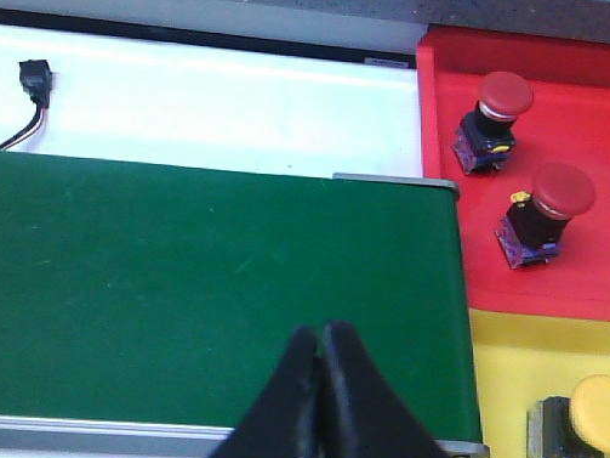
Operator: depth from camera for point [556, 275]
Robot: 41.2 cm
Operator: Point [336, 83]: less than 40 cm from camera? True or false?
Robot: false
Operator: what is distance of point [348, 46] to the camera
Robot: 50.7 cm
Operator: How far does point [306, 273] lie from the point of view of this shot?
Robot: 32.7 cm
